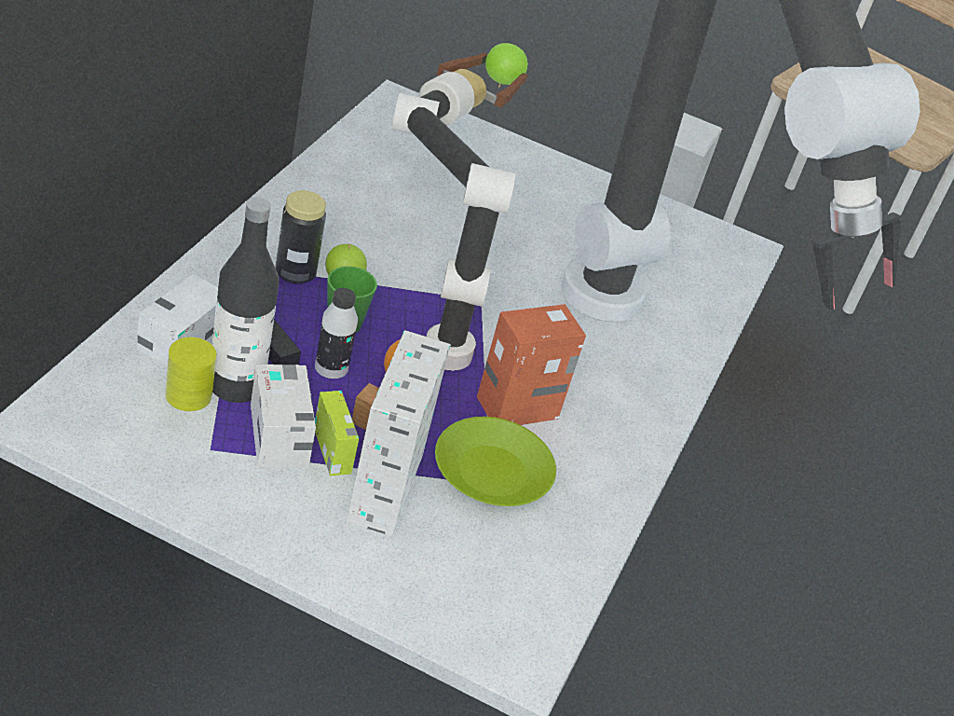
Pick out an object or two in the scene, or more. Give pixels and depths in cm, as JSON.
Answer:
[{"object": "bottle", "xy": [245, 308], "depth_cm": 178.6}, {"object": "plate", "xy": [496, 461], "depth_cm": 190.3}]

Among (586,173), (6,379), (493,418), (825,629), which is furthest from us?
(825,629)

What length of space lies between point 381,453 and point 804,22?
0.703 m

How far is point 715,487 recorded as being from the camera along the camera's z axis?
2.955m

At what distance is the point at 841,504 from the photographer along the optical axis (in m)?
2.993

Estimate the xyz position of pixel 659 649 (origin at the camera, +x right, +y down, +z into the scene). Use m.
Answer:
(0.336, 0.537, 2.596)

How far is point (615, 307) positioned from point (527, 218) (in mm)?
276

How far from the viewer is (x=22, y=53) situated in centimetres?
181.7

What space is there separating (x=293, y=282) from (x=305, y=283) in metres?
0.021

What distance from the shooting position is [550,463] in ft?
6.220

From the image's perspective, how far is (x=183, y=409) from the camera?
6.105 ft

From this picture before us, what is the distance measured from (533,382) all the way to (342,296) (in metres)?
0.284

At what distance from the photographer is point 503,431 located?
1.934 m

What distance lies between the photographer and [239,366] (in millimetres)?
1851

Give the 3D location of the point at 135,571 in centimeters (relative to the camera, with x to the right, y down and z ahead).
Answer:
(-60.3, 37.8, 248.6)

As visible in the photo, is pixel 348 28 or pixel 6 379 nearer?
pixel 6 379

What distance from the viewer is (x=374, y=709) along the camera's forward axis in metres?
2.373

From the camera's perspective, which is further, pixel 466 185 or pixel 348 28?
pixel 348 28
